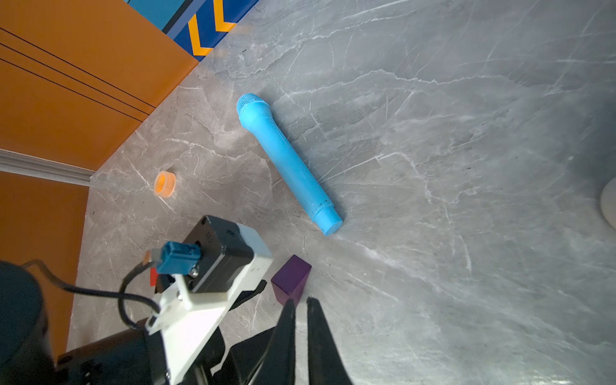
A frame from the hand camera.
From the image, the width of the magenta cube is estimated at 3.6 centimetres.
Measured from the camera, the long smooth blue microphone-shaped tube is 30.2 centimetres away.
